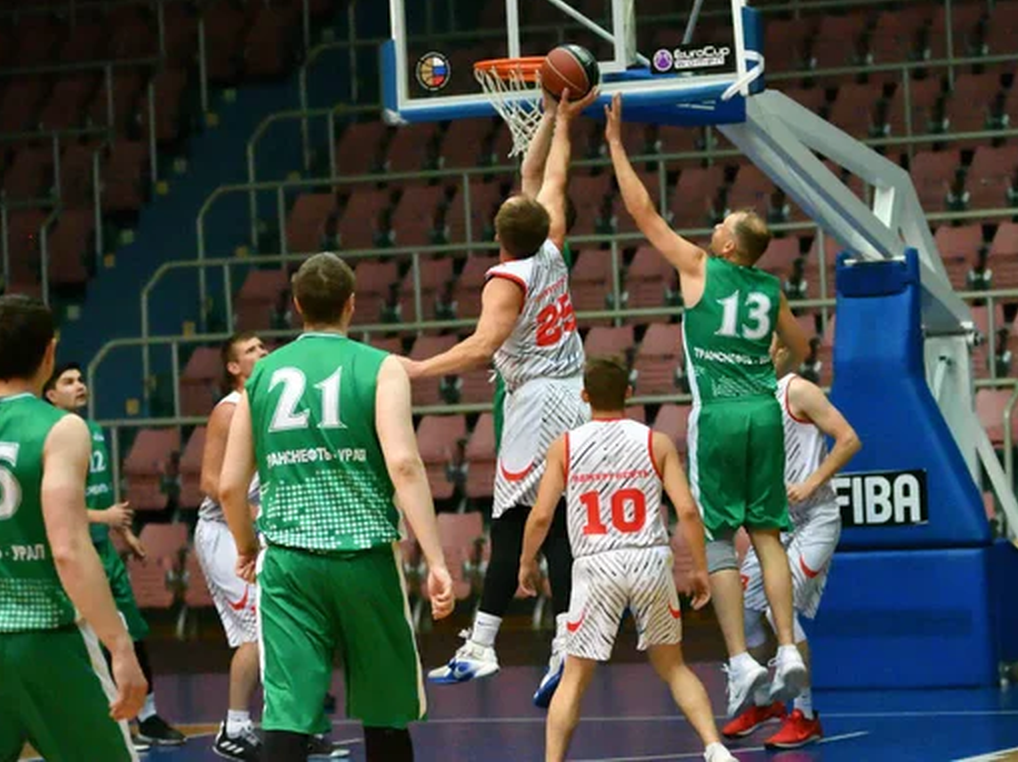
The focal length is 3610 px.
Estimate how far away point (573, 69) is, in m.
14.421
